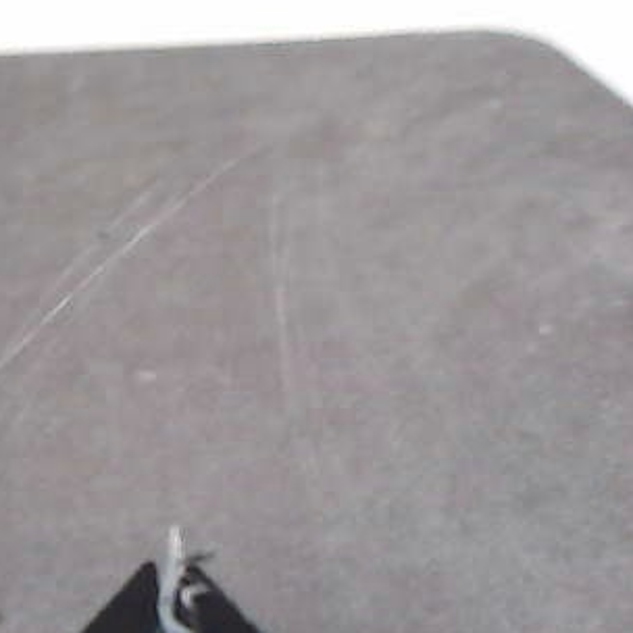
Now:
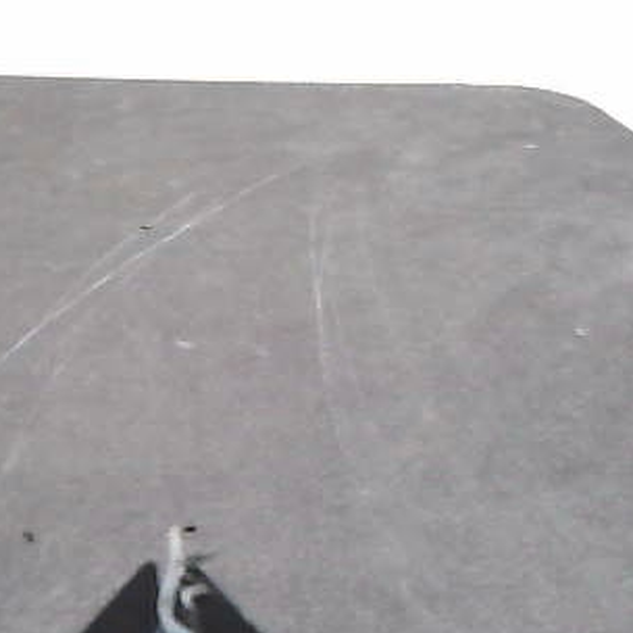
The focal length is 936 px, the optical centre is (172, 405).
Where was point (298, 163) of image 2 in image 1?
[257, 144]
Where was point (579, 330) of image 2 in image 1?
[543, 328]
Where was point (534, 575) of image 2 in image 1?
[499, 622]
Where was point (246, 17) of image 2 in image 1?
out of view
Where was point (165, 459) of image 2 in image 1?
[131, 514]
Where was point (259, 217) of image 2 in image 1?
[218, 214]
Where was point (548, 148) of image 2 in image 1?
[513, 107]
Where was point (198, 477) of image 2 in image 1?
[165, 534]
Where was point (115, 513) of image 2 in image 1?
[83, 582]
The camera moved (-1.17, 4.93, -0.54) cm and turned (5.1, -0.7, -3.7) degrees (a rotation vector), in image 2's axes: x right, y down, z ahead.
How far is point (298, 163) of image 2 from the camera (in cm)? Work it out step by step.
Match in image 1: (257, 144)
Lens distortion: small
With the camera's turn undone = (257, 144) rotated by (-5.1, 0.7, 3.7) degrees = (280, 238)
Parallax in y = 238 - 163 = 75 px
Pixels from centre = 238 - 405 = -167 px
Depth = (focal length × move down - pixels from centre × move ahead) / parallax = (936 × 4.93 - (-167) × (-0.54)) / 75 = (4614.48 - 90.18) / 75 = 4524.3 / 75 = 60.3 cm
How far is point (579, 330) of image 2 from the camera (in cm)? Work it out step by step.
Match in image 1: (543, 328)
Lens distortion: small
With the camera's turn undone = (543, 328) rotated by (-5.1, 0.7, 3.7) degrees = (557, 436)
Parallax in y = 436 - 330 = 106 px
Pixels from centre = 436 - 405 = 31 px
Depth = (focal length × move down - pixels from centre × move ahead) / parallax = (936 × 4.93 - 31 × (-0.54)) / 106 = (4614.48 - (-16.74)) / 106 = 4631.22 / 106 = 43.7 cm
